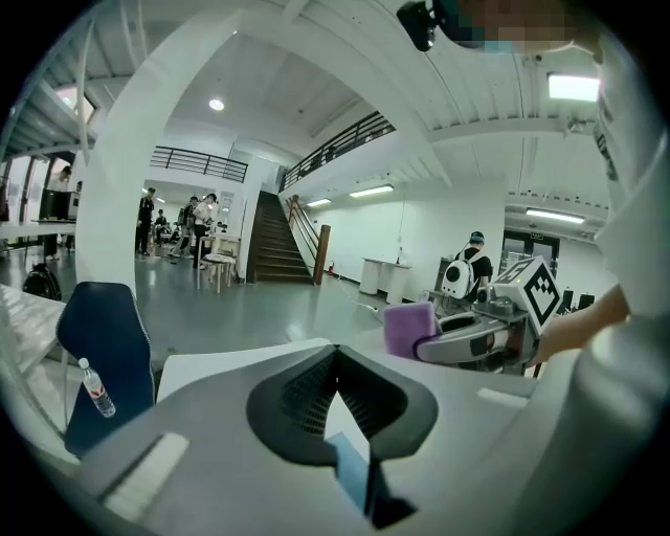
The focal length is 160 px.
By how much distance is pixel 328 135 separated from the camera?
165.61 inches

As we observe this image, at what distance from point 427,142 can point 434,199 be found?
51.63 inches

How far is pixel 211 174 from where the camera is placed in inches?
159.80

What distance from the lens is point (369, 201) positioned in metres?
3.689

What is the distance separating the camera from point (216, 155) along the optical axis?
4.017 metres

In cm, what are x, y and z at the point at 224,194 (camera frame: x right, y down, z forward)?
(-372.4, -247.2, 445.5)

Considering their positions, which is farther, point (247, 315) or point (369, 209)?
point (369, 209)

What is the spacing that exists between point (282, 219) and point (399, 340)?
493.7 centimetres

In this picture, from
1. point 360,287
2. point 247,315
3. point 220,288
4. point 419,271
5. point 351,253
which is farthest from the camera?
point 351,253

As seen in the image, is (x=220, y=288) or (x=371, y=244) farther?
(x=371, y=244)

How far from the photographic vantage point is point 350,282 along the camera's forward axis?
3984mm

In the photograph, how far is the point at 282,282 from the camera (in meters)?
2.947

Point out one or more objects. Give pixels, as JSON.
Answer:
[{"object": "notebook", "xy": [352, 471]}]

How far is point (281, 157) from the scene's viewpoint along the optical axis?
211.45 inches

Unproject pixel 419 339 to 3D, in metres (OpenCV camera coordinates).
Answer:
(0.090, 0.078, 0.148)

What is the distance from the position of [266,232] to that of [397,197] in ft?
10.411

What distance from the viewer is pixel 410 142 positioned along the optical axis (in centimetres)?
163.8

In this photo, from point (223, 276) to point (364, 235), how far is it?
307.2cm
